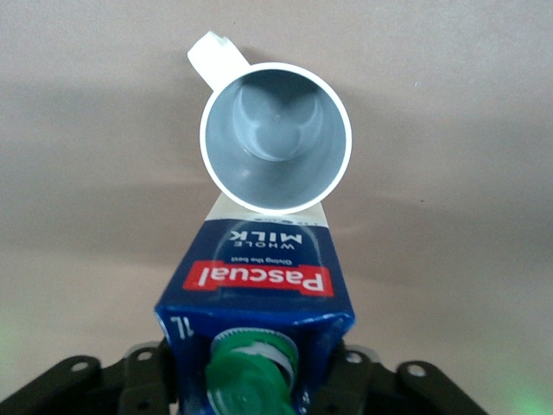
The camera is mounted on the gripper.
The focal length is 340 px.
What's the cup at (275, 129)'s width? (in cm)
8.1 cm.
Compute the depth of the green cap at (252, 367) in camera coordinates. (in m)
0.101 m.
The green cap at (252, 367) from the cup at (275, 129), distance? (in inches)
8.1 in.
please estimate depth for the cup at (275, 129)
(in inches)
10.8 in.
